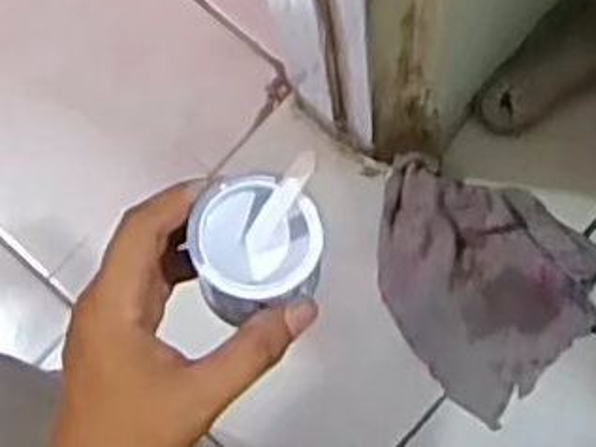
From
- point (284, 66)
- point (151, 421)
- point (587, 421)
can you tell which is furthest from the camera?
point (284, 66)

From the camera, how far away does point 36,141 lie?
3.467 ft

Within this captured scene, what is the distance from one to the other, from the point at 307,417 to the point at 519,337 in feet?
0.666

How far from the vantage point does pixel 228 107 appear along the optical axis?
3.379ft

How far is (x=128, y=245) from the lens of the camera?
0.446 meters

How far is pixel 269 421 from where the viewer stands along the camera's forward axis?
0.920 m

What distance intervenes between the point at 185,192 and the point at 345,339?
0.505m

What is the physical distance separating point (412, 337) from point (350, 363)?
0.061 metres

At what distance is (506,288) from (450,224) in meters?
0.078

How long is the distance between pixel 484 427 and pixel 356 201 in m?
0.232

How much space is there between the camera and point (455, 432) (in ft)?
3.081

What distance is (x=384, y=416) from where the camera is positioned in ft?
3.081

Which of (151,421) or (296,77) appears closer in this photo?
(151,421)

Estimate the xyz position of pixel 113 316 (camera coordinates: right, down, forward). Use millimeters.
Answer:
(-77, 39, 440)

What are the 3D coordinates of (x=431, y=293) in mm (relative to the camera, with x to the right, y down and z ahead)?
(120, 64, 952)

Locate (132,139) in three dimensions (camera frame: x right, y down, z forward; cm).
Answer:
(-16.1, -8.1, 104.4)

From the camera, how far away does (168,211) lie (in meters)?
0.455

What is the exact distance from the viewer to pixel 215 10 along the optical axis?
1046 mm

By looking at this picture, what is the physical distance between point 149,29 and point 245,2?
0.329 feet

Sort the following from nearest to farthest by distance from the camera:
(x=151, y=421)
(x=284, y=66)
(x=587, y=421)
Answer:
(x=151, y=421) < (x=587, y=421) < (x=284, y=66)

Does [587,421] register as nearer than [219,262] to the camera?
No

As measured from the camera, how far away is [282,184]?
0.454 metres

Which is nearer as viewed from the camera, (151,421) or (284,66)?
(151,421)
